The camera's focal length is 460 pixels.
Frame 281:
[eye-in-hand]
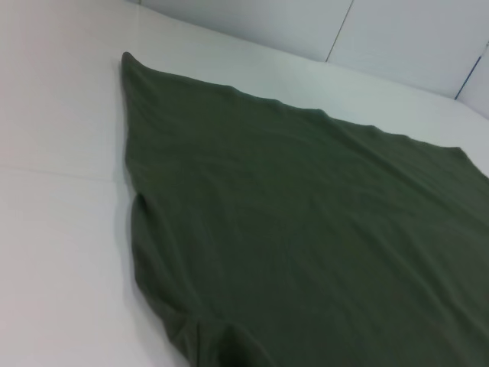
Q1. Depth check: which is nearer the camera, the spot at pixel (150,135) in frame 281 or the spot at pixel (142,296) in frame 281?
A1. the spot at pixel (142,296) in frame 281

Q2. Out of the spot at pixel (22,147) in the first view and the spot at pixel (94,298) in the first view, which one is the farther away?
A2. the spot at pixel (22,147) in the first view

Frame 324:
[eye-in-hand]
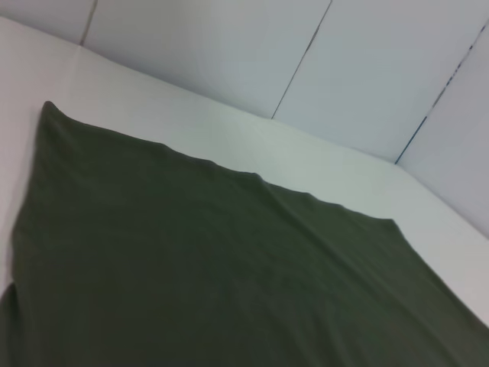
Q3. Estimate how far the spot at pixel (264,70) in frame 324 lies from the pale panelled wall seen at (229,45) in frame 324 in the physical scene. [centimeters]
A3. 9.0 centimeters

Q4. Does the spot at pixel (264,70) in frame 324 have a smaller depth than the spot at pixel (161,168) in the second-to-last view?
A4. no

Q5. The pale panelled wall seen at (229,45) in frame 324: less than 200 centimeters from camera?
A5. yes

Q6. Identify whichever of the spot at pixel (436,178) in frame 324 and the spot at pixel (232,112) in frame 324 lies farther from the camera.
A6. the spot at pixel (436,178) in frame 324

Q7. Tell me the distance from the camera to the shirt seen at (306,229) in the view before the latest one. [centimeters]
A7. 36.9 centimeters

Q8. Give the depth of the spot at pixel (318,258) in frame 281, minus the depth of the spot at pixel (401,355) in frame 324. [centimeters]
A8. -6.8 centimeters

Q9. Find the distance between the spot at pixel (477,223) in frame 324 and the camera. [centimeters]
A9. 96.1 centimeters

